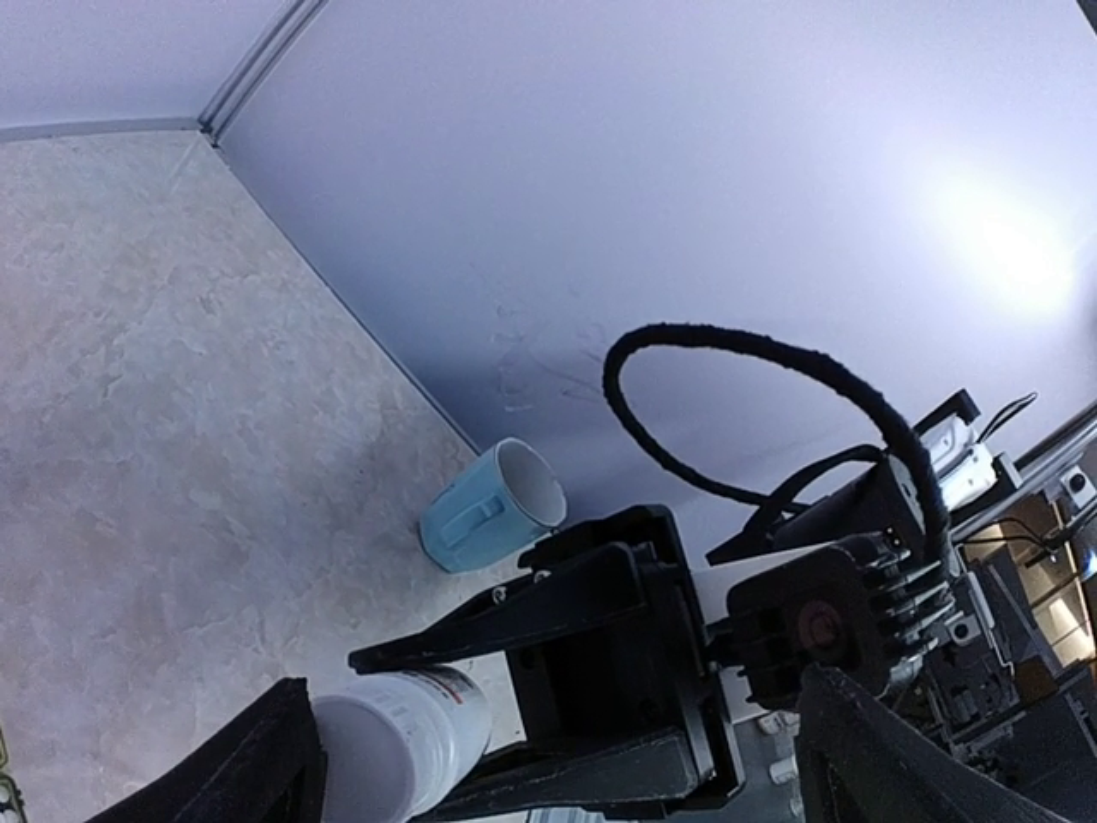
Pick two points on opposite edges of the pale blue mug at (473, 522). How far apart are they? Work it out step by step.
True size ≈ 12.6 cm
Edges: (429, 555), (549, 469)
Size in pixels = √((549 − 429)² + (555 − 469)²) = 148 px
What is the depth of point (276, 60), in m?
0.610
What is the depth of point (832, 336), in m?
0.631
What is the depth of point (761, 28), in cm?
51.7
